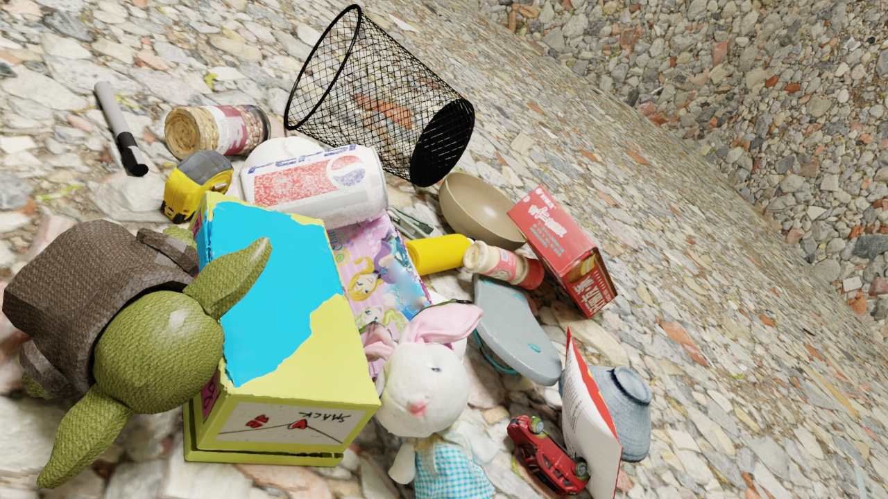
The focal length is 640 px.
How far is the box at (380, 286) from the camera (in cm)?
63.5
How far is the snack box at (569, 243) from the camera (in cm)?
86.6
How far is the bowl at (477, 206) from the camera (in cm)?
92.9
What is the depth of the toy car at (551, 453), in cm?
61.2
